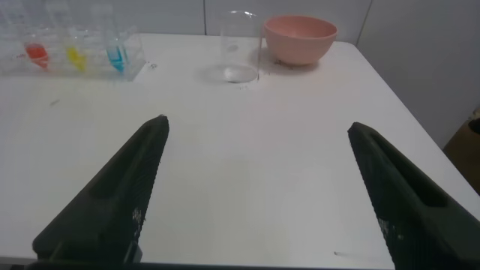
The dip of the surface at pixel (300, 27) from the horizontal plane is 69 deg.
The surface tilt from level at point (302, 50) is 70 deg.
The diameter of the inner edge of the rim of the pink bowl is 141 millimetres.
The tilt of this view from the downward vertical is 49 deg.
